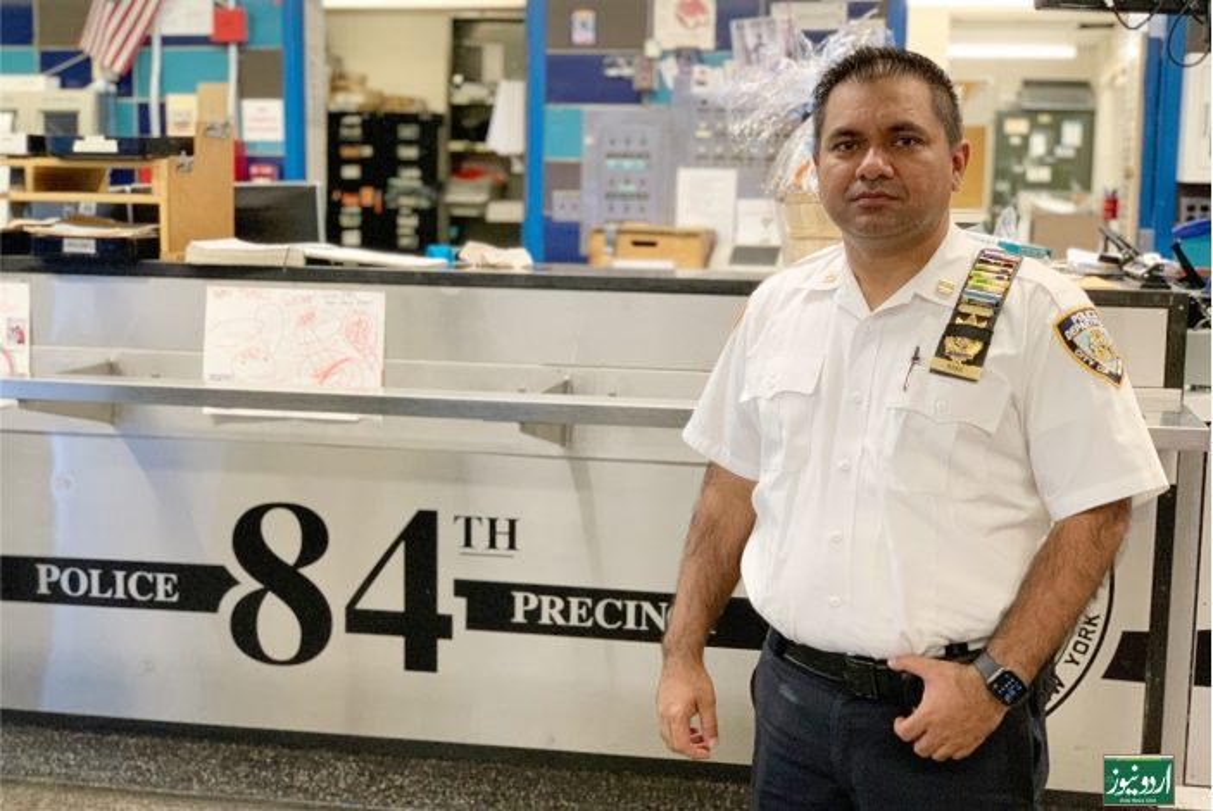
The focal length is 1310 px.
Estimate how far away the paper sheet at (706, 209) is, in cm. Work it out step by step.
Opposite edges: (722, 168), (722, 242)
True size ≈ 35.4 cm
Size in pixels = 242 - 168 = 74 px
Distance from the camera = focal length * true size / size in pixels = 1310 * 35.4 / 74 = 626.7 cm
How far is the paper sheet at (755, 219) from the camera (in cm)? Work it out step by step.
Opposite edges: (757, 198), (757, 245)
True size ≈ 22.4 cm
Size in pixels = 245 - 198 = 47 px
Distance from the camera = focal length * true size / size in pixels = 1310 * 22.4 / 47 = 624.3 cm
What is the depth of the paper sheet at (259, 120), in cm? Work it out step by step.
Opposite edges: (262, 98), (262, 143)
True size ≈ 22.1 cm
Size in pixels = 143 - 98 = 45 px
Distance from the camera = focal length * true size / size in pixels = 1310 * 22.1 / 45 = 643.4 cm
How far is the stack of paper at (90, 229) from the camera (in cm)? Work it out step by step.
Opposite edges: (25, 227), (158, 231)
True size ≈ 28.8 cm
Size in pixels = sqrt((158 - 25)^2 + (231 - 227)^2) = 133 px
Distance from the camera = focal length * true size / size in pixels = 1310 * 28.8 / 133 = 283.7 cm
